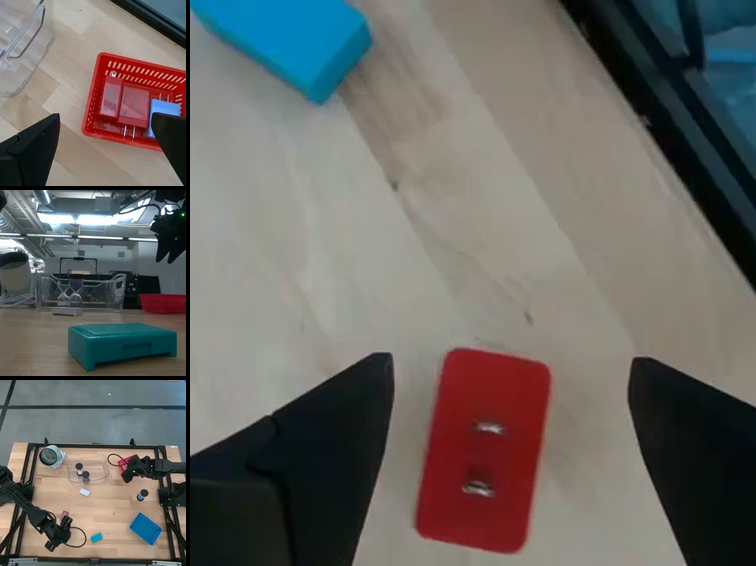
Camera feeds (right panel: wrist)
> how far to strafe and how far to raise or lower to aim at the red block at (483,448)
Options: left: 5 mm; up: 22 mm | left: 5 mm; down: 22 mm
left: 5 mm; down: 22 mm
